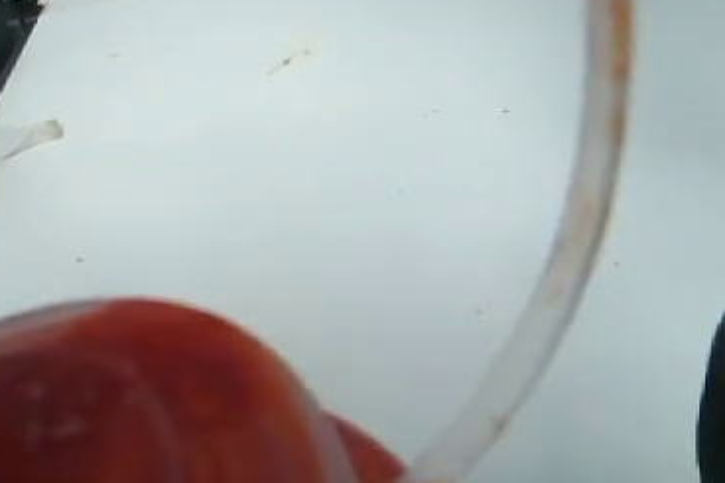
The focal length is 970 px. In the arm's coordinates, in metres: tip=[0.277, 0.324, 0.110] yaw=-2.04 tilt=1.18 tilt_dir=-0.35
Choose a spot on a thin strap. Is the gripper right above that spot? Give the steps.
Thin strap: at (586, 180)
Going straight down, the gripper lands: below the picture
Gap right in the picture ≈ 0.063 m
Gap up in the picture ≈ 0.160 m
Picture right, in the arm's axes = (cos(yaw), sin(yaw)) = (cos(-2.04), sin(-2.04)) = (-0.452, -0.892)
Picture up, in the arm's axes = (-sin(yaw), cos(yaw)) = (0.892, -0.452)
Move = gap right × picture right + gap up × picture up = 0.063 × (-0.452, -0.892) + 0.160 × (0.892, -0.452) = (0.114, -0.129) m
New position = tip + move = (0.277, 0.324) + (0.114, -0.129) = (0.391, 0.195) m
Distance to move = √(0.114² + (-0.129)²) = 0.172 m
Lined up (within 0.02 m)? 0.172 ≥ 0.02, so no
